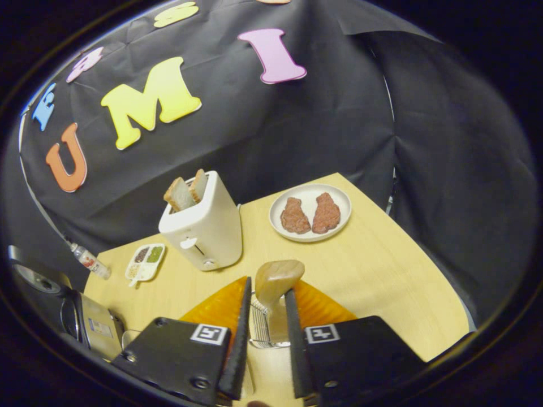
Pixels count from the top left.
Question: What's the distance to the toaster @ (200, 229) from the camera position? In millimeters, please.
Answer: 299

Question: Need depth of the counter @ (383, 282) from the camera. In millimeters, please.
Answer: 236

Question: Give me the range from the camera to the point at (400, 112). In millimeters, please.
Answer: 527

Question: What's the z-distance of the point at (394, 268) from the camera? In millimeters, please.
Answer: 249

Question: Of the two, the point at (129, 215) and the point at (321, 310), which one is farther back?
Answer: point at (129, 215)

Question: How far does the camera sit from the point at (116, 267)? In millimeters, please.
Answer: 449

